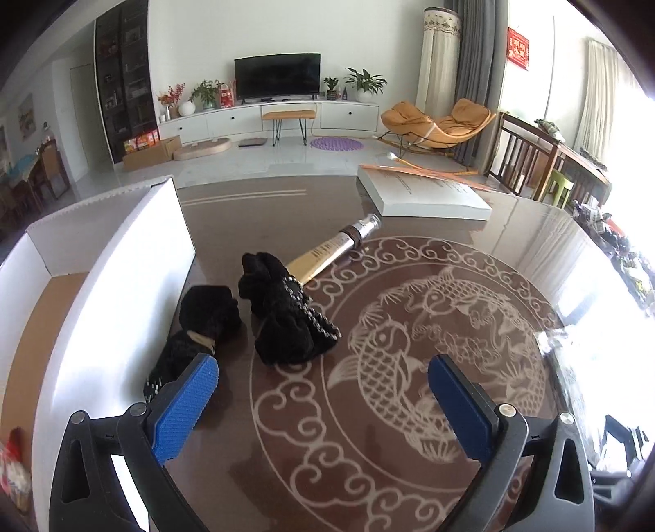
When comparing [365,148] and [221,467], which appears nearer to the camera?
[221,467]

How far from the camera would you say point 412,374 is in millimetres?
185

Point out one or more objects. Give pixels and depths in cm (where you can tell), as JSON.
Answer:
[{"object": "white box wall", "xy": [123, 287], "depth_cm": 13.6}, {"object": "silver cap", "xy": [370, 223], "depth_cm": 28.6}, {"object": "thick white book", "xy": [426, 197], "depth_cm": 34.0}, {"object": "open white cardboard box", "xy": [45, 295]}]

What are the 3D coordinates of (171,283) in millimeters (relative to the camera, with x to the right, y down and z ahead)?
(-144, 0, 214)

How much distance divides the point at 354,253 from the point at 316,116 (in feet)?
8.342

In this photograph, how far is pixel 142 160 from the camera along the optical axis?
196.9 cm

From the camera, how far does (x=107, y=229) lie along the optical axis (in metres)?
0.204

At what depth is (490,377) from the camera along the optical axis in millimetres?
178

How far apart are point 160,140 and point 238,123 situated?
3.149ft

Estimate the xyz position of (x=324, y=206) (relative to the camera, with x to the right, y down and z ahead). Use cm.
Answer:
(0.6, -11.1, 35.0)

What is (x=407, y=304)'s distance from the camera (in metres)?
0.234

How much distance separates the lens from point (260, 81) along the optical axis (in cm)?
194.6

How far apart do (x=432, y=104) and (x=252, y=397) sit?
113.59 inches

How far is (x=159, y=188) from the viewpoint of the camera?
187mm

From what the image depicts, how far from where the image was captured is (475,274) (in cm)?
26.6

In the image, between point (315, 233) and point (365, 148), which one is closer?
point (315, 233)

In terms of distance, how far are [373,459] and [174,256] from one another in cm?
24.9

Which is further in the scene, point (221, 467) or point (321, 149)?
point (321, 149)
